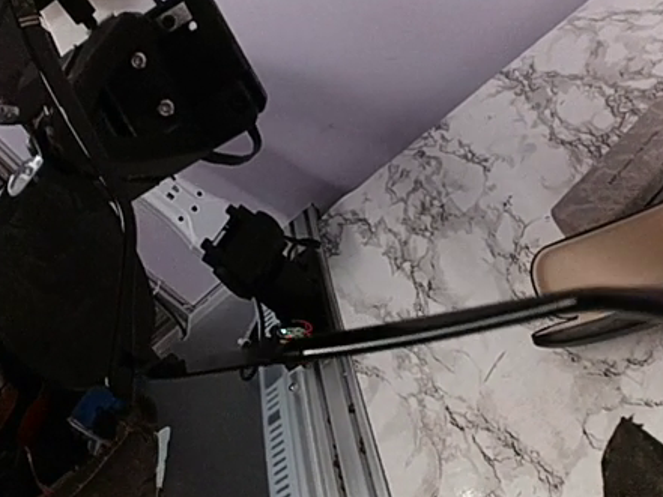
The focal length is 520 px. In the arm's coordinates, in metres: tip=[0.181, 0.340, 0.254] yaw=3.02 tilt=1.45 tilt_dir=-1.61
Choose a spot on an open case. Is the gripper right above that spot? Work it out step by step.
Open case: at (644, 251)
Spot straight below the gripper: below the image
Gap right in the image ≈ 0.085 m
Gap up in the image ≈ 0.209 m
Image right, in the arm's axes = (cos(yaw), sin(yaw)) = (cos(3.02), sin(3.02)) = (-0.993, 0.121)
Image up, in the arm's axes = (-sin(yaw), cos(yaw)) = (-0.121, -0.993)
Move = gap right × image right + gap up × image up = 0.085 × (-0.993, 0.121) + 0.209 × (-0.121, -0.993) = (-0.110, -0.197) m
New position = tip + move = (0.181, 0.340) + (-0.110, -0.197) = (0.071, 0.143) m
Distance to move = √((-0.110)² + (-0.197)²) = 0.226 m
Lined up (within 0.02 m)? 0.226 ≥ 0.02, so no
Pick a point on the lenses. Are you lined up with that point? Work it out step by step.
Lenses: at (57, 277)
Spot straight below the gripper: below the image
Gap right in the image ≈ -0.044 m
Gap up in the image ≈ 0.028 m
Image right, in the arm's axes = (cos(yaw), sin(yaw)) = (cos(3.02), sin(3.02)) = (-0.993, 0.121)
Image up, in the arm's axes = (-sin(yaw), cos(yaw)) = (-0.121, -0.993)
Move = gap right × image right + gap up × image up = -0.044 × (-0.993, 0.121) + 0.028 × (-0.121, -0.993) = (0.040, -0.033) m
New position = tip + move = (0.181, 0.340) + (0.040, -0.033) = (0.221, 0.307) m
Distance to move = √(0.040² + (-0.033)²) = 0.052 m
Lined up (within 0.02 m)? 0.052 ≥ 0.02, so no
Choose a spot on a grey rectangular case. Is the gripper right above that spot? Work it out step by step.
Grey rectangular case: at (644, 164)
Spot straight below the gripper: below the image
Gap right in the image ≈ 0.123 m
Gap up in the image ≈ 0.281 m
Image right, in the arm's axes = (cos(yaw), sin(yaw)) = (cos(3.02), sin(3.02)) = (-0.993, 0.121)
Image up, in the arm's axes = (-sin(yaw), cos(yaw)) = (-0.121, -0.993)
Move = gap right × image right + gap up × image up = 0.123 × (-0.993, 0.121) + 0.281 × (-0.121, -0.993) = (-0.156, -0.264) m
New position = tip + move = (0.181, 0.340) + (-0.156, -0.264) = (0.025, 0.076) m
Distance to move = √((-0.156)² + (-0.264)²) = 0.307 m
Lined up (within 0.02 m)? 0.307 ≥ 0.02, so no
